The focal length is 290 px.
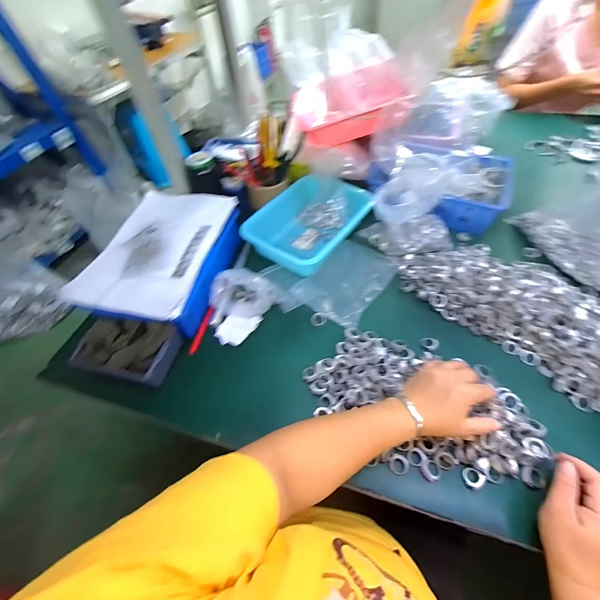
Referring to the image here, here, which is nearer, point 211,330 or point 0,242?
point 211,330

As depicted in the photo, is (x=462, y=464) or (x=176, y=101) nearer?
(x=462, y=464)

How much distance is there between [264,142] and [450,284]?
1.621ft

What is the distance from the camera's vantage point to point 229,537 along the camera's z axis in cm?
19.6

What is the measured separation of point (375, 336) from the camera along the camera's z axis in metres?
0.510

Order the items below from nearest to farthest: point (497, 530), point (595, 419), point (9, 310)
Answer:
point (497, 530) < point (595, 419) < point (9, 310)

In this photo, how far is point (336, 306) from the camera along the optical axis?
550 millimetres

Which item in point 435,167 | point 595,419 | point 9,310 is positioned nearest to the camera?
point 595,419

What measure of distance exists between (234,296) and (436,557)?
534 mm

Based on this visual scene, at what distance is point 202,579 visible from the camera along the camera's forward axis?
16.7 cm

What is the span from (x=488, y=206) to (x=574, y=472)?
0.462 m

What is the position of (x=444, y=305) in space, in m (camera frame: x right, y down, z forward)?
(0.262, 0.010, 0.519)

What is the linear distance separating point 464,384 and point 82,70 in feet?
6.768

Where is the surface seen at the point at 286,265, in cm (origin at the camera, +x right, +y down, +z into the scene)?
(-3.0, -7.7, 63.2)

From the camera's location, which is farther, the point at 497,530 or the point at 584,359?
the point at 584,359

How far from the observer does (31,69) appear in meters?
1.324

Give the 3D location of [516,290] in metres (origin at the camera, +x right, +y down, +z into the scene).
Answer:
(0.362, -0.017, 0.479)

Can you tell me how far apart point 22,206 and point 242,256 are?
65.30 inches

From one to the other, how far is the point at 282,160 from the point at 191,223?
0.250 metres

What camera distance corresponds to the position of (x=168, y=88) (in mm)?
2074

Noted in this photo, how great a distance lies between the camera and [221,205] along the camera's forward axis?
0.609 meters

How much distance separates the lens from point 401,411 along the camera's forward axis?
346 mm

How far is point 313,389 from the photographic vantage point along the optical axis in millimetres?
454
